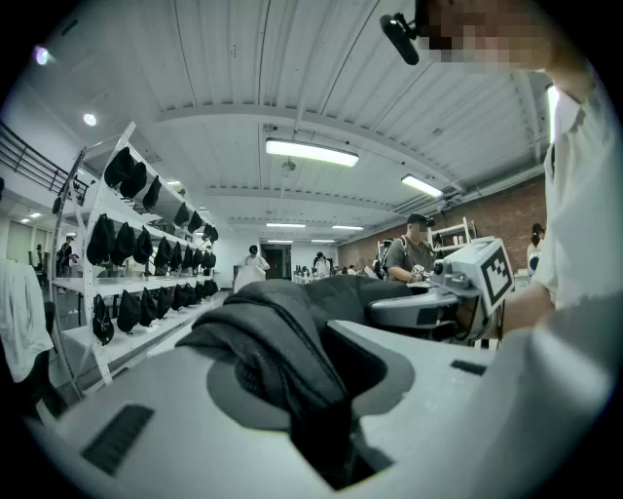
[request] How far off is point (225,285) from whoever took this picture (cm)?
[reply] 458.0 centimeters.
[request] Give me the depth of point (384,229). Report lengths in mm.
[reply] 4532 millimeters.
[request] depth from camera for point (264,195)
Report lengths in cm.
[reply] 306.4 centimeters.
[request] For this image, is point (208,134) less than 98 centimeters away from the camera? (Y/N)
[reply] N.
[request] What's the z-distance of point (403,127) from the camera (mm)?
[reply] 1435 millimeters.
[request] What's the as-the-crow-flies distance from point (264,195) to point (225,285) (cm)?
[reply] 344.9 centimeters.
